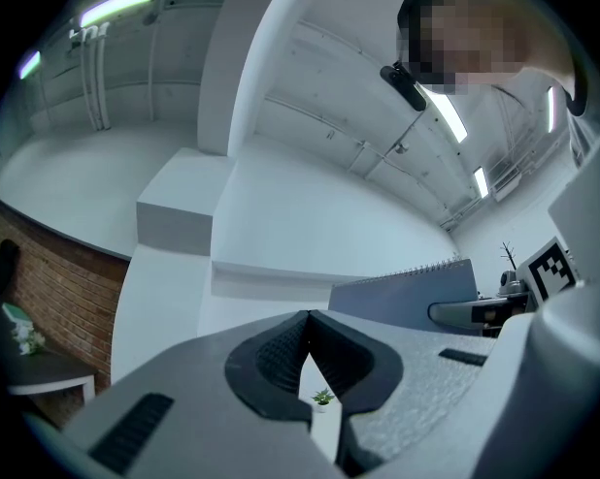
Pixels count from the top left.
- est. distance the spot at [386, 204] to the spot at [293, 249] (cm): 181.5
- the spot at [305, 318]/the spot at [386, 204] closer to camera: spot at [305, 318]
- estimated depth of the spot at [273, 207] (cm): 103.6
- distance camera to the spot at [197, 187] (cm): 65.8
